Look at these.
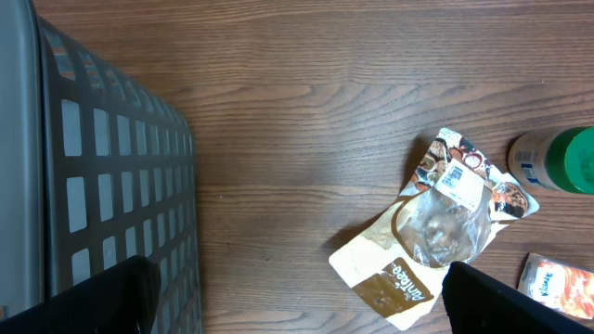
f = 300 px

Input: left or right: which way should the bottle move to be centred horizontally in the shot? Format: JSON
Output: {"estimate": "left"}
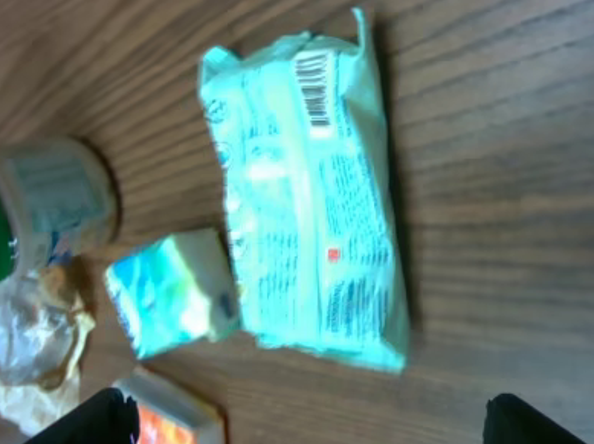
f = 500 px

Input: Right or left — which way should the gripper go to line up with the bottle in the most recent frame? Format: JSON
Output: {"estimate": "left"}
